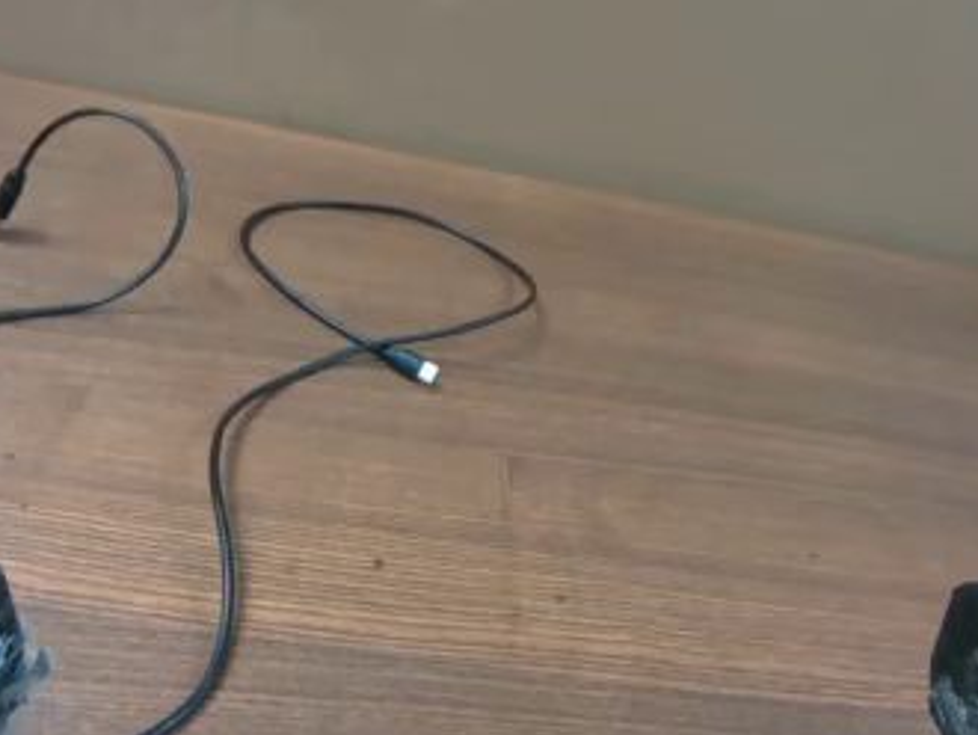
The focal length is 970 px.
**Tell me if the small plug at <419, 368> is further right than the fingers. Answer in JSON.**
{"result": false}

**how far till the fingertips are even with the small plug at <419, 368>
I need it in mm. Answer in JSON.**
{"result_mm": 291}

